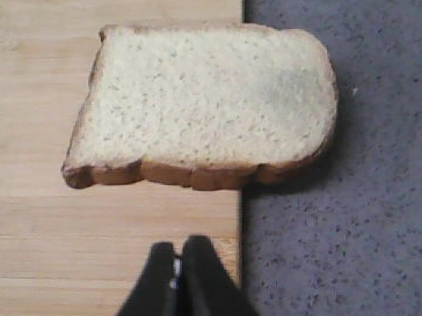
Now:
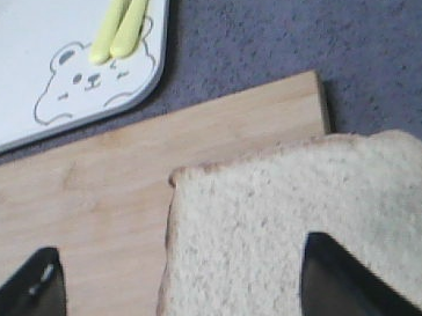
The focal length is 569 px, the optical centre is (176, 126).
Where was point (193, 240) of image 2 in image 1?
[116, 80]
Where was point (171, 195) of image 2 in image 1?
[98, 46]
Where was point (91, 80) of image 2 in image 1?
out of view
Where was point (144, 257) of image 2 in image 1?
[61, 93]
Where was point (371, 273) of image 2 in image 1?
on the gripper
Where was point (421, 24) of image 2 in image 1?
out of view
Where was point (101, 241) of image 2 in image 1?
[20, 75]
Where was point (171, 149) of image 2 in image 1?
[100, 14]
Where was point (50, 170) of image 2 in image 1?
out of view
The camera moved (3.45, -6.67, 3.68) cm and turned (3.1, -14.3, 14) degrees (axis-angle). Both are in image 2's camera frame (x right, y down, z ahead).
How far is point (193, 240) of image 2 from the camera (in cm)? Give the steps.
In image 1: (116, 80)
Lens distortion: small
With the camera's turn undone = (116, 80) rotated by (-3.1, 14.3, -14) degrees = (252, 109)
Disparity in y = 109 - 240 = -131 px
Pixels from centre = 109 - 126 = -17 px
Depth = (focal length · move down - pixels from centre · move ahead) / disparity = (569 · (-6.67) - (-17) · 3.68) / (-131) = (-3795.23 - (-62.56)) / (-131) = -3732.67 / (-131) = 28.5 cm
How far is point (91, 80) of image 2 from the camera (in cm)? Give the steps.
In image 1: out of view, so can't triangulate
Depth by eye ≈ 46.8 cm
